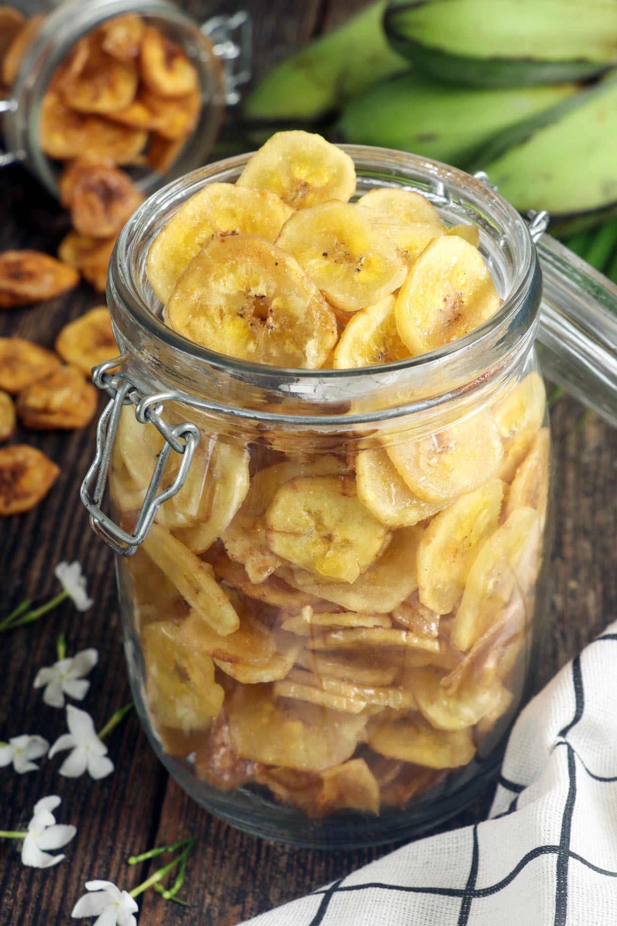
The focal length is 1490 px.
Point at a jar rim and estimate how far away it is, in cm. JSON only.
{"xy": [340, 381], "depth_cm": 29.0}
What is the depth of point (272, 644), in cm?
31.8
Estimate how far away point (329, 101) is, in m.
0.572
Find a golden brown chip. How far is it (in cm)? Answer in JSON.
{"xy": [85, 134], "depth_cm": 56.7}
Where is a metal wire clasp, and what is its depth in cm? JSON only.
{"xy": [105, 445], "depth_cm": 31.7}
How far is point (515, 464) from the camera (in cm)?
32.6
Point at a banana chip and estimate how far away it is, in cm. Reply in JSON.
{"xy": [253, 305], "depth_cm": 30.6}
